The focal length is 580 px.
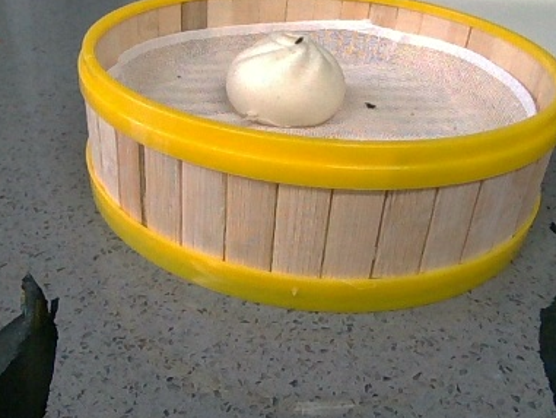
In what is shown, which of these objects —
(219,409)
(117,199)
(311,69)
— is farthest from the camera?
(311,69)

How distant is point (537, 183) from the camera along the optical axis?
23.3 cm

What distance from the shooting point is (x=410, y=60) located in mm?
355

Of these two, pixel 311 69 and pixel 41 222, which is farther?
pixel 311 69

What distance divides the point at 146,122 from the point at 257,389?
95 mm

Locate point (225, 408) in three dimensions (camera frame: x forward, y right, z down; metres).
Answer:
(0.175, -0.016, 0.060)

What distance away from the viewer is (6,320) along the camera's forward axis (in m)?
0.195

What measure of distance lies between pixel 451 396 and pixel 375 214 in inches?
2.44

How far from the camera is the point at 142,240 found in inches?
8.85

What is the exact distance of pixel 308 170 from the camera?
0.182 m

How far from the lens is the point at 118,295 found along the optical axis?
21.2 cm

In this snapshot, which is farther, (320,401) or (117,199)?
(117,199)

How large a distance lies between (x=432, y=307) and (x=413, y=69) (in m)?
0.178

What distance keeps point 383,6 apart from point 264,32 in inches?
2.91

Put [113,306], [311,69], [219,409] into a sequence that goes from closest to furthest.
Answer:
1. [219,409]
2. [113,306]
3. [311,69]

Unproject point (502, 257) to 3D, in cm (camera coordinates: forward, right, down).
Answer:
(23.5, 8.8, 1.9)

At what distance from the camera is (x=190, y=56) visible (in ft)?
1.113

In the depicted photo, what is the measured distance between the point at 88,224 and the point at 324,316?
10.9cm

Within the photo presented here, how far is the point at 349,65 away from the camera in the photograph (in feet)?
1.180

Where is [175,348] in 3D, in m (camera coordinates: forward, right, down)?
(0.193, -0.034, 0.047)

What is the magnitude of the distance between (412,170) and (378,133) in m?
0.100

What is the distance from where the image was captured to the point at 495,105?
303 mm

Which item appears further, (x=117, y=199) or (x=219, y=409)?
(x=117, y=199)
